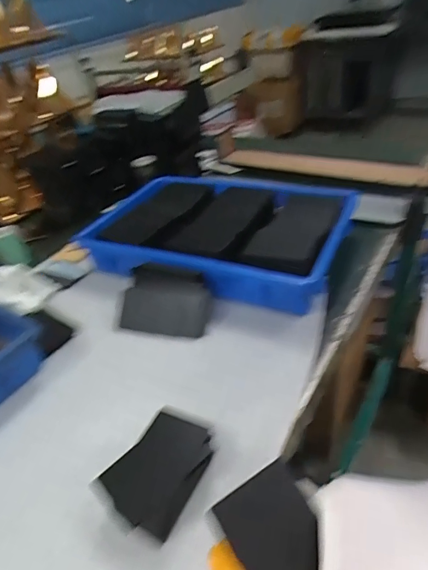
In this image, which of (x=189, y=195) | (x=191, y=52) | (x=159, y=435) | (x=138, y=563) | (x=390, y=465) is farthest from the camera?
(x=191, y=52)

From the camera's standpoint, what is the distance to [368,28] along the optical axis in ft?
6.575

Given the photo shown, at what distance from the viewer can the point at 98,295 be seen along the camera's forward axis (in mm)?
573

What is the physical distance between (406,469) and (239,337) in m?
0.815

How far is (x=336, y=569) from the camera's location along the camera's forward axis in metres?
0.198

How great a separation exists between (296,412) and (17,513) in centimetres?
26.5

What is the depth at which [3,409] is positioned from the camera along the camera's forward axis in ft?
1.383

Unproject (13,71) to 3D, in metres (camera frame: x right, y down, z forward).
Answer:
(-0.452, -0.480, 0.910)

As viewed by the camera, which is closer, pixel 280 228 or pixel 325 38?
pixel 280 228

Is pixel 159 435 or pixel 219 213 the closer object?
pixel 159 435

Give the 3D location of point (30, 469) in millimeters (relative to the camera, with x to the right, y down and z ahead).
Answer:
(-170, 171, 374)

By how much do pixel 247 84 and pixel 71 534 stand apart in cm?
225.1

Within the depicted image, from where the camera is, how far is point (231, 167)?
86.4 cm

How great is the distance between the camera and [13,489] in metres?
0.359

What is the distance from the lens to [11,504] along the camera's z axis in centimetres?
34.9

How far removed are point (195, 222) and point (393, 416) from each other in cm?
84.4

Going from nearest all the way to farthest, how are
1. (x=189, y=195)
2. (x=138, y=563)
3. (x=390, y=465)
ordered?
1. (x=138, y=563)
2. (x=189, y=195)
3. (x=390, y=465)

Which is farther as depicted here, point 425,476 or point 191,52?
point 191,52

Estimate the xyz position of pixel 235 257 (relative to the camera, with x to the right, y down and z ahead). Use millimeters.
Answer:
(28, -36, 520)

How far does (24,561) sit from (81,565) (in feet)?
0.151

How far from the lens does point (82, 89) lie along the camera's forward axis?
1807 mm

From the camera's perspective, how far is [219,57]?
1.848 metres

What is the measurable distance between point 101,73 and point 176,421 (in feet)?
7.143
